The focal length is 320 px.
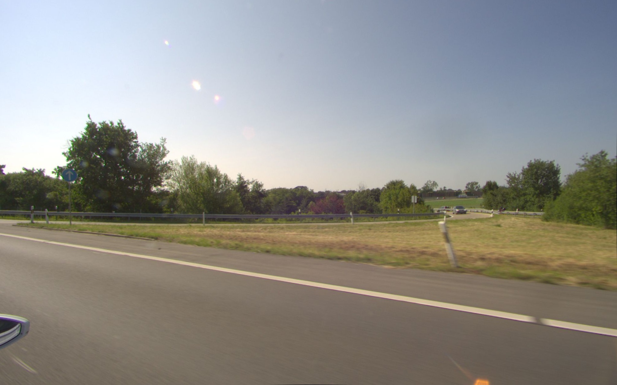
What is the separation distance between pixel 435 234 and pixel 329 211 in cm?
1644

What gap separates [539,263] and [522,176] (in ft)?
238

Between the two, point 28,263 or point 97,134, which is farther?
point 97,134

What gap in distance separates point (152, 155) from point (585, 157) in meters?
41.5

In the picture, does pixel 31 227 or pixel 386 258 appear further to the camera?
pixel 31 227

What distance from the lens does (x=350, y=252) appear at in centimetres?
1022

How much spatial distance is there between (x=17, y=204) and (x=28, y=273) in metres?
42.5

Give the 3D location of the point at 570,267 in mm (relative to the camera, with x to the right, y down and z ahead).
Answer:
(6554, 1673, 7913)

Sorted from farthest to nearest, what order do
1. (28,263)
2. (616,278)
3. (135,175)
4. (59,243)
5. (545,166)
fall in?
(545,166) → (135,175) → (59,243) → (28,263) → (616,278)

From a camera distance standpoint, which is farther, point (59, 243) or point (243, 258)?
point (59, 243)

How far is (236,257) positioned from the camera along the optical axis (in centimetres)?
865

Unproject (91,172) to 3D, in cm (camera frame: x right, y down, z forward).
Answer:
(-2274, -259, 3306)

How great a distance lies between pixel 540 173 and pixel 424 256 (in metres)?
66.7

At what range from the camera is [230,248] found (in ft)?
33.4

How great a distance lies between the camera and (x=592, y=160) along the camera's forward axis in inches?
1167

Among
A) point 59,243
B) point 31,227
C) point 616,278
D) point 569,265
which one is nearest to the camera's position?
point 616,278

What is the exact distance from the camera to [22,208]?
3550 cm

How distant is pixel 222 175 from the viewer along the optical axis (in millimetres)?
33143

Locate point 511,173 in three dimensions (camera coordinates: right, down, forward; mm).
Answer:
(44890, -5284, 69962)

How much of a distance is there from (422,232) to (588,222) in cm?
2272

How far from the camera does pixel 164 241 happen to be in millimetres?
12087

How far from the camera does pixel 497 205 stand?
7598 cm

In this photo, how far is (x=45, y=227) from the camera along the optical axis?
18.1 m
